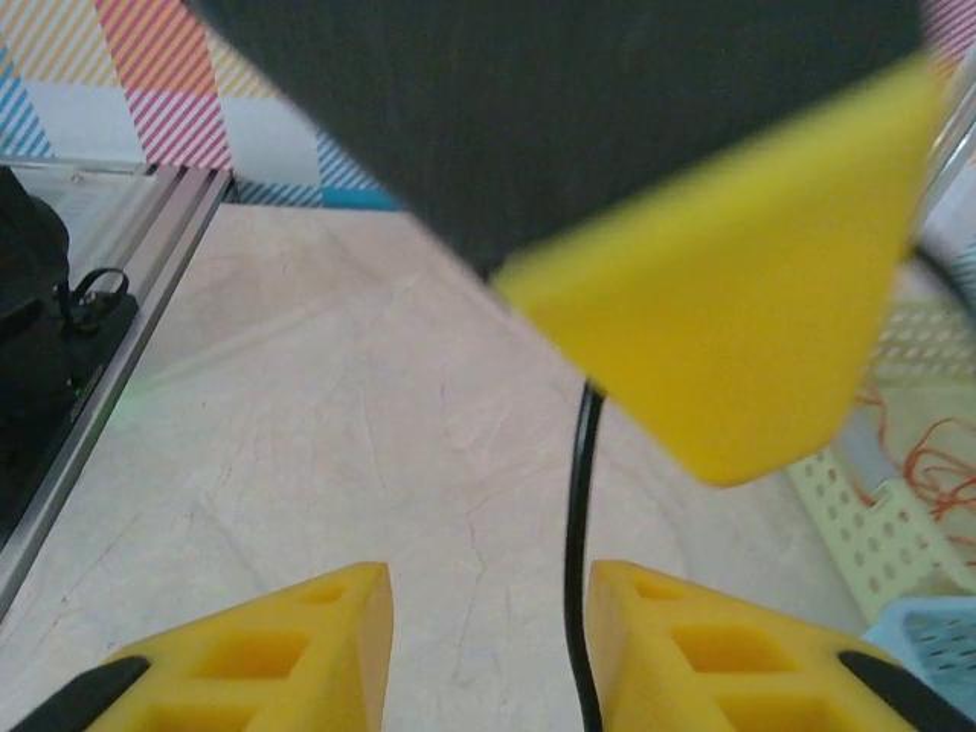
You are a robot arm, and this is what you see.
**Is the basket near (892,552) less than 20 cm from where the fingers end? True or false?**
False.

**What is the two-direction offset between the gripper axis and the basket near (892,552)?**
20.4 cm right, 14.1 cm down.

